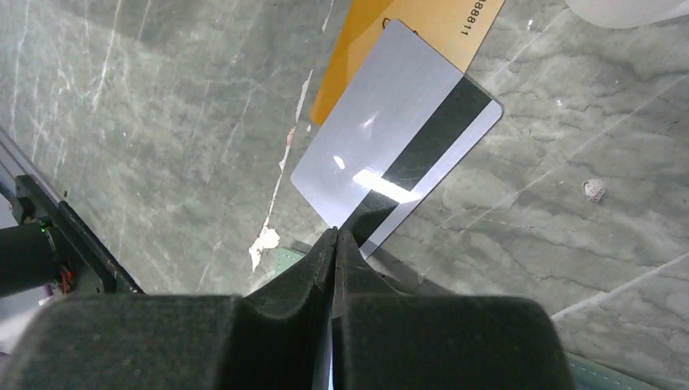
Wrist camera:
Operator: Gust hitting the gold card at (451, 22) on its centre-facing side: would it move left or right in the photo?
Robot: Right
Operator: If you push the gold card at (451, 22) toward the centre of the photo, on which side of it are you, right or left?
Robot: Right
